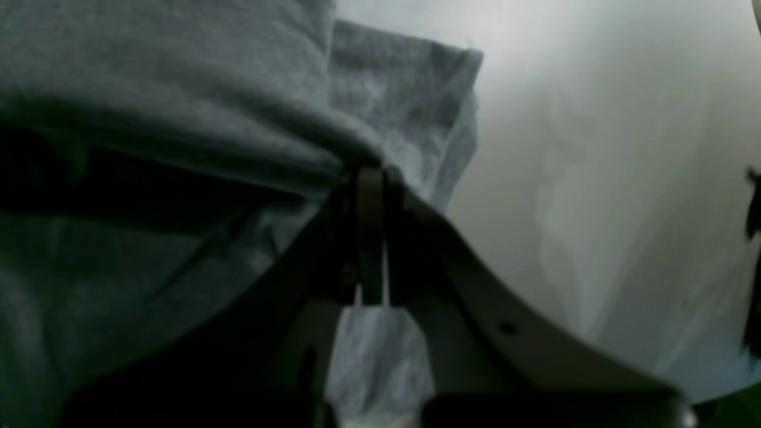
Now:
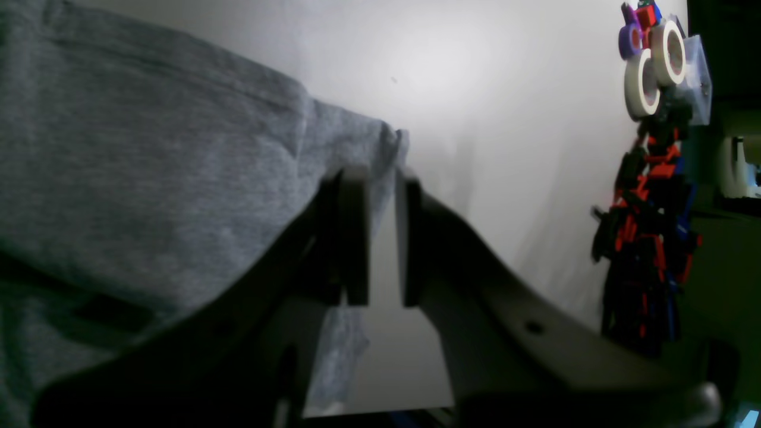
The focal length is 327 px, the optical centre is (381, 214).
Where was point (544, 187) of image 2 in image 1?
[681, 150]
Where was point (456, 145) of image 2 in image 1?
[554, 112]
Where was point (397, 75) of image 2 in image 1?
[471, 34]
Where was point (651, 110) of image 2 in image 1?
out of view
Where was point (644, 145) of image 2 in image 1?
out of view
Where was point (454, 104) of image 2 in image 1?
[550, 59]
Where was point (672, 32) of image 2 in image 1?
out of view
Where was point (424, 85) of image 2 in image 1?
[508, 40]
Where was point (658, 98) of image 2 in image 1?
out of view
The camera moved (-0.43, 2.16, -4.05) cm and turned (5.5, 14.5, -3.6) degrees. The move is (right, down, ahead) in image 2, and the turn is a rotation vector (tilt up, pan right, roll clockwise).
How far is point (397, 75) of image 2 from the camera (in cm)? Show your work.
Match in image 1: (471, 34)
Lens distortion: small
With the camera's turn undone = (471, 34) rotated by (-5.5, -14.5, 3.6) degrees = (393, 82)
Shift in y = 82 - 75 = 7 px, too small to triangulate
Depth ≈ 27.8 cm
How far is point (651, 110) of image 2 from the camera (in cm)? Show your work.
Match in image 1: out of view, so can't triangulate
Depth ≈ 60.8 cm
